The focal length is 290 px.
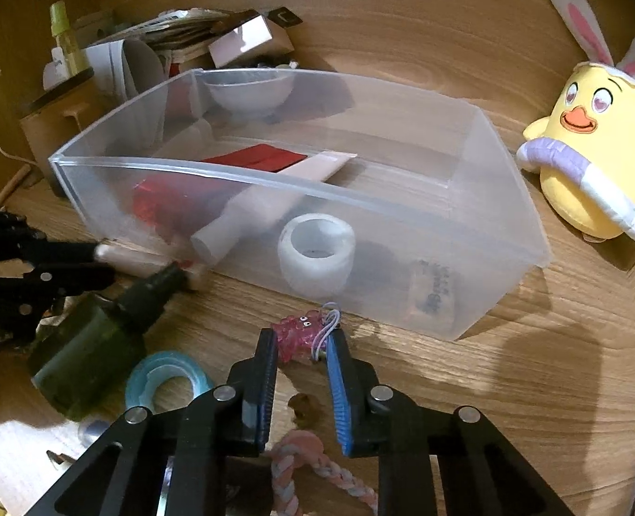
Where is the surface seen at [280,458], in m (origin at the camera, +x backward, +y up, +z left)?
(-0.081, -0.069, 0.012)

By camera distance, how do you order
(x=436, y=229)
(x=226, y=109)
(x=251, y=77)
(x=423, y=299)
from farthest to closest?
(x=226, y=109)
(x=251, y=77)
(x=423, y=299)
(x=436, y=229)

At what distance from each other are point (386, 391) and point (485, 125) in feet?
0.582

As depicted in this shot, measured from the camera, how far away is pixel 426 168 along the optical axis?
0.227 metres

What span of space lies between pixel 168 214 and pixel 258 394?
0.096 meters

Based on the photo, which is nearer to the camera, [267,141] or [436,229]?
[436,229]

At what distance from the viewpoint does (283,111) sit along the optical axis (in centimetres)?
22.4

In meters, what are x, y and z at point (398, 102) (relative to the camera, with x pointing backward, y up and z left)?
(-0.193, 0.119, -0.064)

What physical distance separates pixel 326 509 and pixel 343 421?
0.057 m

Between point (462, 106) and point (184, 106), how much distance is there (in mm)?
235

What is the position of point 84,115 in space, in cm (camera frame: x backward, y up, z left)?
(-14.9, 11.5, 17.9)

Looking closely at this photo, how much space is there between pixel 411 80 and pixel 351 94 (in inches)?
5.56

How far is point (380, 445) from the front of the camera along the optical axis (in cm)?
6.2

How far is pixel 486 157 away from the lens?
0.148 metres

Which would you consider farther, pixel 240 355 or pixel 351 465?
pixel 240 355

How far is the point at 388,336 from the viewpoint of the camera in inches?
5.42

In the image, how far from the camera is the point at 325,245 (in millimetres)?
110

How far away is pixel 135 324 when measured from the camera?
0.109m

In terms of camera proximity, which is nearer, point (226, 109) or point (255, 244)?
point (255, 244)

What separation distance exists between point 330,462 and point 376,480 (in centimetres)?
2.2

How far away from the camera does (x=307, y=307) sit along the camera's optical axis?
0.146 meters

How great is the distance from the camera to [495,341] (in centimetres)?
13.5

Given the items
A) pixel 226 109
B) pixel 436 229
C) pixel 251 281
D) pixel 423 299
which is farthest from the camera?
pixel 226 109
